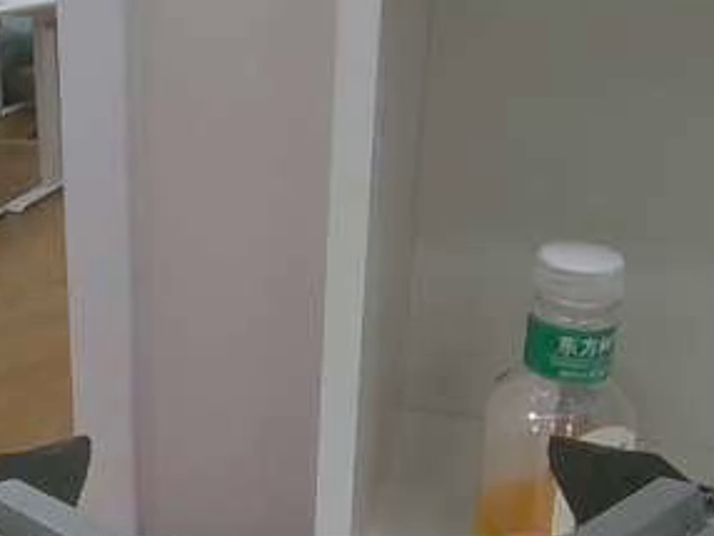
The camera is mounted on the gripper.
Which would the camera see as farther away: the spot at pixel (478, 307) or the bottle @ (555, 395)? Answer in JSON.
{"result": "spot at pixel (478, 307)"}

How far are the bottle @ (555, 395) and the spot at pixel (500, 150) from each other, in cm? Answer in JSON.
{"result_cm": 23.5}

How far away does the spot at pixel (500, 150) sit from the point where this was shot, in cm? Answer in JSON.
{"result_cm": 65.6}

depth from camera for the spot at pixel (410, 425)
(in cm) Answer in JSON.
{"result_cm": 71.2}

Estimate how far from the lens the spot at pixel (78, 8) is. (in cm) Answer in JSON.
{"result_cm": 66.1}

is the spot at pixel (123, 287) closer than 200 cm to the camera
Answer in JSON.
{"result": true}

